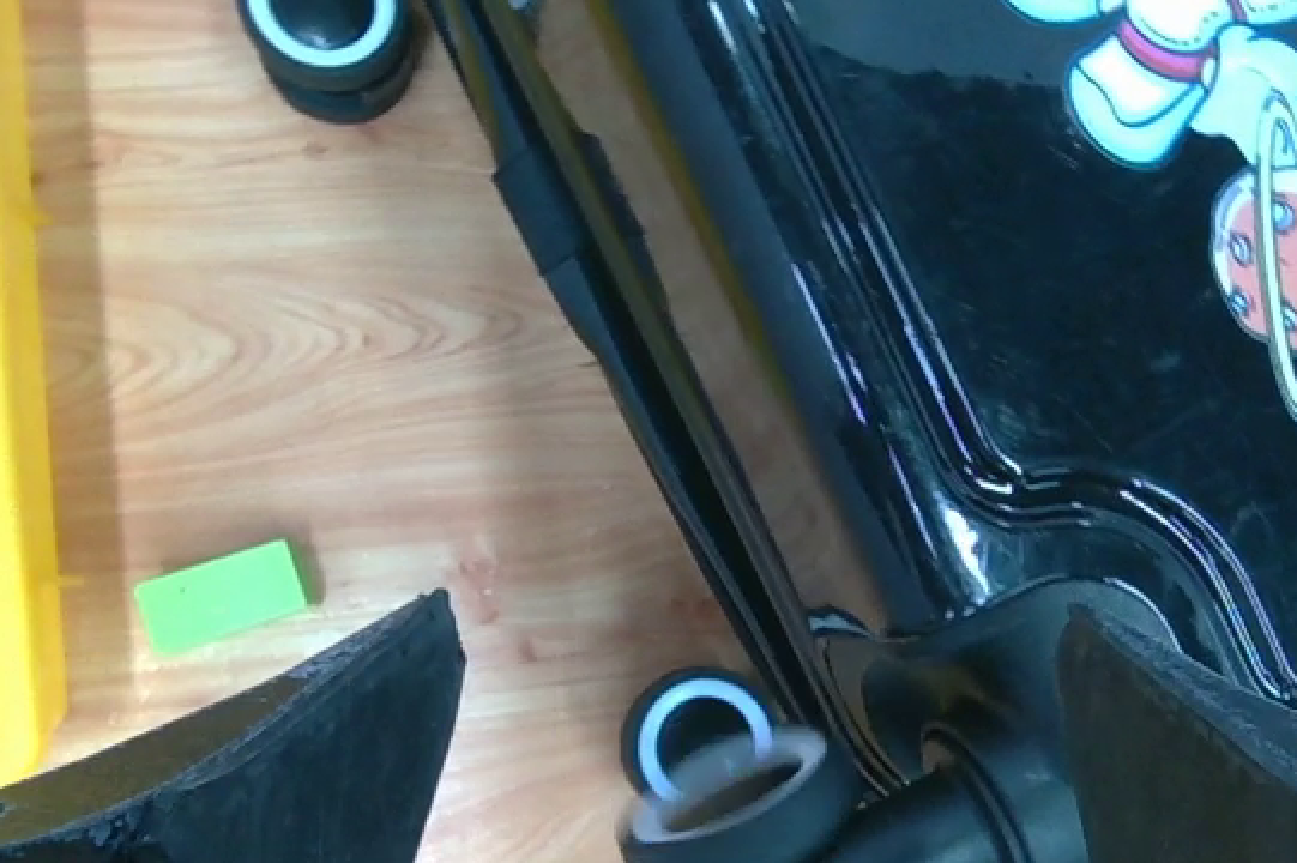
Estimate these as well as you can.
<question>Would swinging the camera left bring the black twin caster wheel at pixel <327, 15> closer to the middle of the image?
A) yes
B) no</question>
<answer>A</answer>
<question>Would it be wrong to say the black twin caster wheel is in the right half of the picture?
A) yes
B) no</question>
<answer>A</answer>
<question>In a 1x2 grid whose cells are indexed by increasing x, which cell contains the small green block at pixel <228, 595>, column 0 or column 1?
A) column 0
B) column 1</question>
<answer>A</answer>
